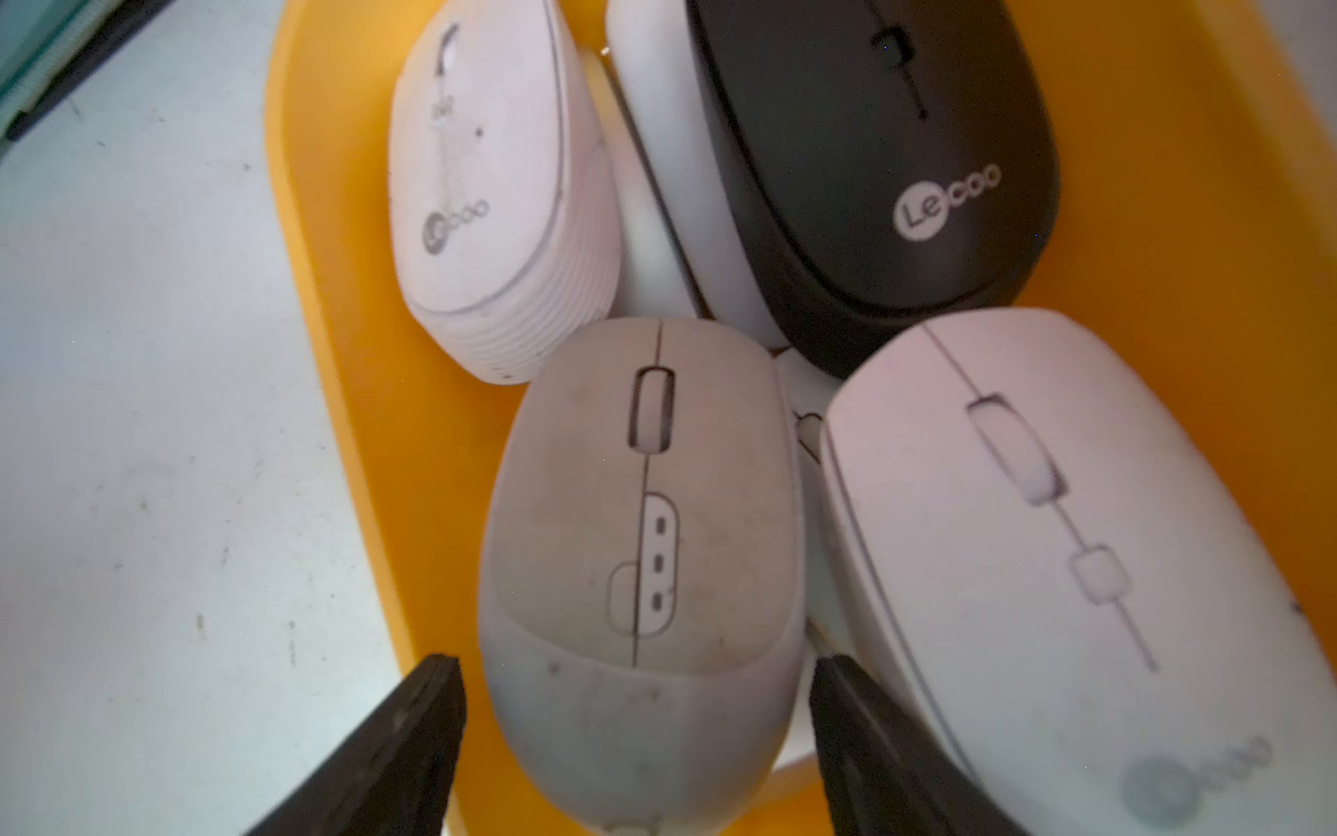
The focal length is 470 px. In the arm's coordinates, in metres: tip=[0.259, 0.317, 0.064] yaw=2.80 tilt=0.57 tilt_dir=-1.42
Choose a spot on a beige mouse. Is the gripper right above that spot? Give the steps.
Beige mouse: at (644, 543)
Where the gripper would land: (654, 684)
Gap right in the picture ~ 0.001 m
Gap up in the picture ~ 0.029 m
Picture right, in the arm's axes = (cos(yaw), sin(yaw)) = (cos(2.80), sin(2.80)) = (-0.942, 0.335)
Picture up, in the arm's axes = (-sin(yaw), cos(yaw)) = (-0.335, -0.942)
Move = gap right * picture right + gap up * picture up = 0.001 * (-0.942, 0.335) + 0.029 * (-0.335, -0.942) = (-0.011, -0.027) m
Goal = tip + move = (0.259, 0.317) + (-0.011, -0.027) = (0.248, 0.290) m
Length of the move = sqrt((-0.011)**2 + (-0.027)**2) = 0.029 m
Lined up (within 0.02 m)? 0.029 >= 0.02, so no
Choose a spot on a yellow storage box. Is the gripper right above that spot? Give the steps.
Yellow storage box: at (340, 361)
Where the gripper would land: (654, 684)
Gap right in the picture ~ -0.079 m
Gap up in the picture ~ 0.063 m
Picture right, in the arm's axes = (cos(yaw), sin(yaw)) = (cos(2.80), sin(2.80)) = (-0.942, 0.335)
Picture up, in the arm's axes = (-sin(yaw), cos(yaw)) = (-0.335, -0.942)
Move = gap right * picture right + gap up * picture up = -0.079 * (-0.942, 0.335) + 0.063 * (-0.335, -0.942) = (0.053, -0.086) m
Goal = tip + move = (0.259, 0.317) + (0.053, -0.086) = (0.312, 0.231) m
Length of the move = sqrt(0.053**2 + (-0.086)**2) = 0.101 m
Lined up (within 0.02 m)? 0.101 >= 0.02, so no
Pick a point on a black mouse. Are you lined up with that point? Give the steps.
Black mouse: at (889, 160)
Where the gripper would land: (654, 684)
Gap right in the picture ~ 0.045 m
Gap up in the picture ~ 0.099 m
Picture right, in the arm's axes = (cos(yaw), sin(yaw)) = (cos(2.80), sin(2.80)) = (-0.942, 0.335)
Picture up, in the arm's axes = (-sin(yaw), cos(yaw)) = (-0.335, -0.942)
Move = gap right * picture right + gap up * picture up = 0.045 * (-0.942, 0.335) + 0.099 * (-0.335, -0.942) = (-0.076, -0.078) m
Goal = tip + move = (0.259, 0.317) + (-0.076, -0.078) = (0.183, 0.239) m
Length of the move = sqrt((-0.076)**2 + (-0.078)**2) = 0.109 m
Lined up (within 0.02 m)? 0.109 >= 0.02, so no
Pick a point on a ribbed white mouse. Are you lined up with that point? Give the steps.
Ribbed white mouse: at (493, 189)
Where the gripper would land: (654, 684)
Gap right in the picture ~ -0.043 m
Gap up in the picture ~ 0.103 m
Picture right, in the arm's axes = (cos(yaw), sin(yaw)) = (cos(2.80), sin(2.80)) = (-0.942, 0.335)
Picture up, in the arm's axes = (-sin(yaw), cos(yaw)) = (-0.335, -0.942)
Move = gap right * picture right + gap up * picture up = -0.043 * (-0.942, 0.335) + 0.103 * (-0.335, -0.942) = (0.006, -0.111) m
Goal = tip + move = (0.259, 0.317) + (0.006, -0.111) = (0.265, 0.206) m
Length of the move = sqrt(0.006**2 + (-0.111)**2) = 0.111 m
Lined up (within 0.02 m)? 0.111 >= 0.02, so no
